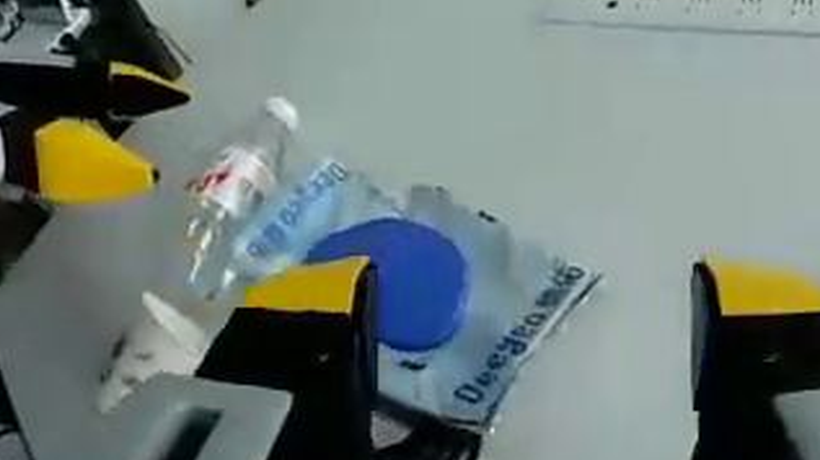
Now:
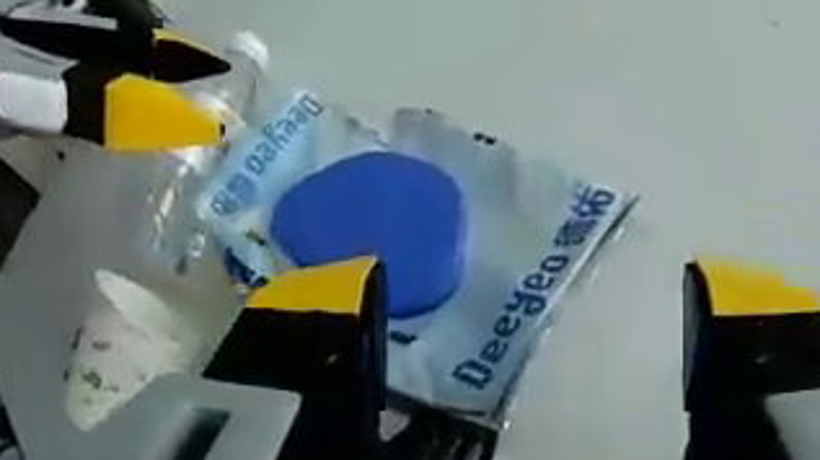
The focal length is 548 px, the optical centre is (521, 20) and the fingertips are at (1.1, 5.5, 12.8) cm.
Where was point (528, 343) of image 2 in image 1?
[513, 373]
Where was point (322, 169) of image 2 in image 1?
[345, 228]
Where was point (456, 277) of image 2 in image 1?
[457, 323]
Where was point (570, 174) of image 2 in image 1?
[551, 253]
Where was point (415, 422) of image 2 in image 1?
[416, 432]
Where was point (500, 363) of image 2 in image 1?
[490, 386]
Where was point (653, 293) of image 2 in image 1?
[615, 346]
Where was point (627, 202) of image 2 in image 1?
[593, 278]
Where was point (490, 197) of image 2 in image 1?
[488, 267]
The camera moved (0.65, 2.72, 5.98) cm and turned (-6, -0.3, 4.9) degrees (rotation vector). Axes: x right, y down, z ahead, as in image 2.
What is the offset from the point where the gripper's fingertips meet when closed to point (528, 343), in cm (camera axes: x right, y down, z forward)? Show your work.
In image 1: (513, 373)
Lens distortion: too large to triangulate
Estimated depth ≈ 14.1 cm
Right of the camera ≈ 0.2 cm
Down from the camera ≈ 9.5 cm
Offset = (right, down, depth) - fingertips = (0.2, 9.5, 14.1) - (1.1, 5.5, 12.8) = (-0.9, 4.0, 1.3) cm
Is that point where the fingertips would close? no
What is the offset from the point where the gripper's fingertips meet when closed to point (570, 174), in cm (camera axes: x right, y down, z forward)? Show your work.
In image 1: (551, 253)
Lens distortion: too large to triangulate
Estimated depth ≈ 20.9 cm
Right of the camera ≈ 1.9 cm
Down from the camera ≈ 6.1 cm
Offset = (right, down, depth) - fingertips = (1.9, 6.1, 20.9) - (1.1, 5.5, 12.8) = (0.8, 0.6, 8.1) cm
Is that point where the fingertips would close? no
